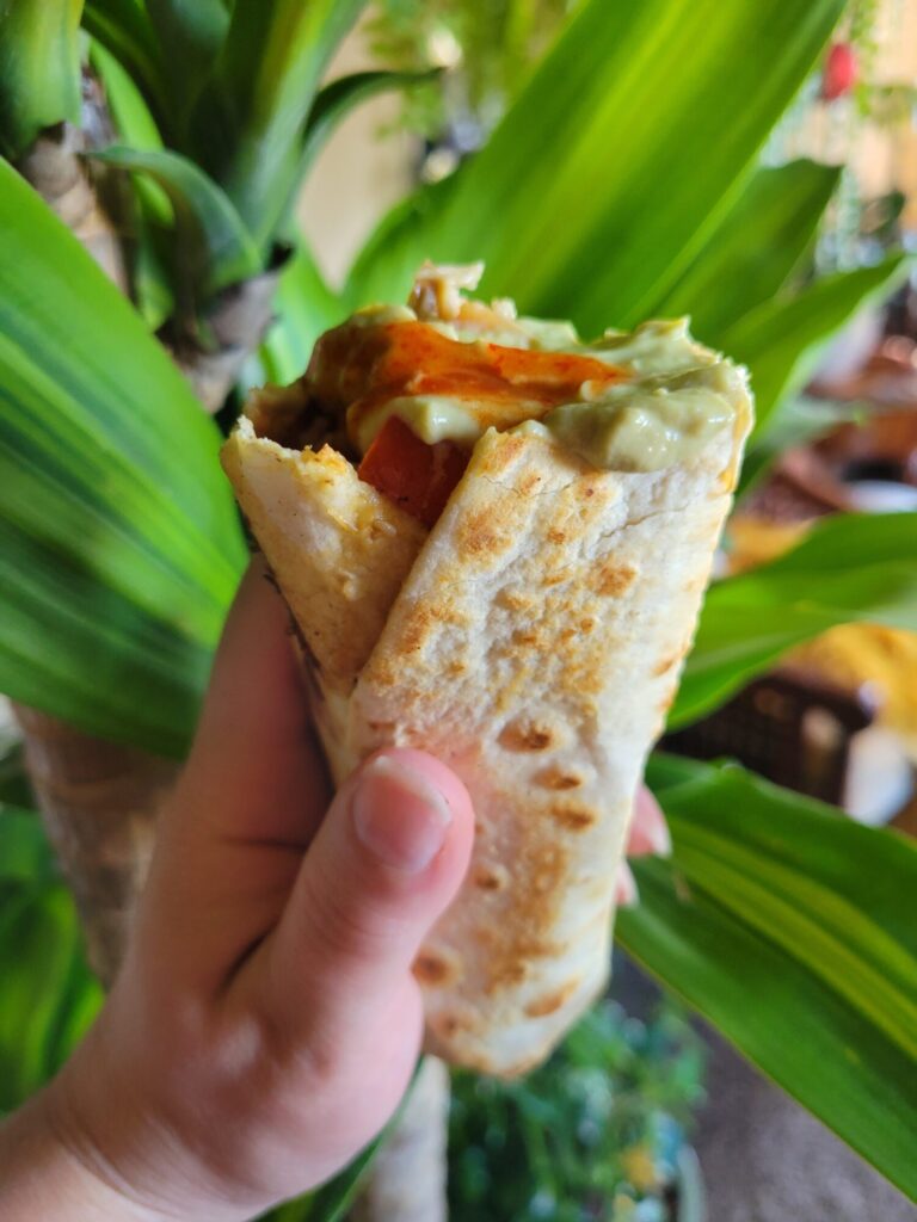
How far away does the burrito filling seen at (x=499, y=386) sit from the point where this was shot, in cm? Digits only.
25.6
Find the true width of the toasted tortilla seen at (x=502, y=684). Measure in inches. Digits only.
2.8
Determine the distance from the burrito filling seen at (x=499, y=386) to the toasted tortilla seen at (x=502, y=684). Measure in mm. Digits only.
59
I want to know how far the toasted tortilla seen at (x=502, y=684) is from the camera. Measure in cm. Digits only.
27.3
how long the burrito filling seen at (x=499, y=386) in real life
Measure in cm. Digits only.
9.1
